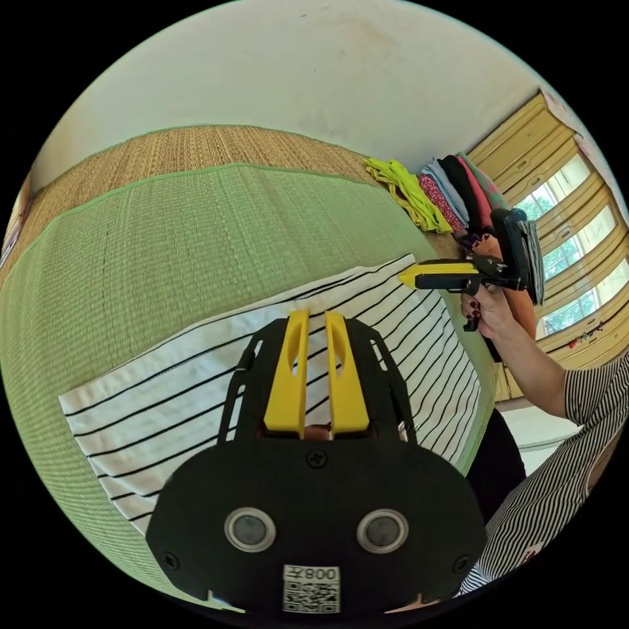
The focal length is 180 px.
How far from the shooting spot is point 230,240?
0.835 feet

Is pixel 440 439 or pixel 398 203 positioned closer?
pixel 440 439

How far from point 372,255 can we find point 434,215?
1.692 feet

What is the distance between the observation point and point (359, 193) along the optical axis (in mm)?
500

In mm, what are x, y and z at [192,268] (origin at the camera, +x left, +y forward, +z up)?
(171, 215, 71)

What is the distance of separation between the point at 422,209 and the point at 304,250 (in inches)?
24.48

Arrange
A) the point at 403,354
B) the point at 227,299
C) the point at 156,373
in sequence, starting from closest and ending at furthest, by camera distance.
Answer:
the point at 156,373 → the point at 227,299 → the point at 403,354

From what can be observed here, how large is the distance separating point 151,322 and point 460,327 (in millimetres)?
704

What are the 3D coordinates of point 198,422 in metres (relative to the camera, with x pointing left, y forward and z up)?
(0.129, 0.158, -0.110)

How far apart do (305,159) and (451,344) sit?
2.237 ft

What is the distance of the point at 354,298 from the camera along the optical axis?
30.3 cm

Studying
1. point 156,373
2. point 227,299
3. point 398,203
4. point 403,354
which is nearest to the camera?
point 156,373

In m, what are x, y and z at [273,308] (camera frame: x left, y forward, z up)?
(0.056, 0.233, 0.016)

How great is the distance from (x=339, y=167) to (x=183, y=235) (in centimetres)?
60.0

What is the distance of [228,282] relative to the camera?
0.768 ft

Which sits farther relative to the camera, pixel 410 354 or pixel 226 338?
pixel 410 354

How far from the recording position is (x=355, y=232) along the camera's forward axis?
39.9cm

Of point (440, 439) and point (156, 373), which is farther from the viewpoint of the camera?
point (440, 439)

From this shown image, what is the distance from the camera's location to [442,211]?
85.8cm

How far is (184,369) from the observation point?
0.167 metres

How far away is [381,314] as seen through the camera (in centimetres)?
31.7

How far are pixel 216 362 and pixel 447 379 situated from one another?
43.6cm

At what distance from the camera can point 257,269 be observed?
0.259 metres
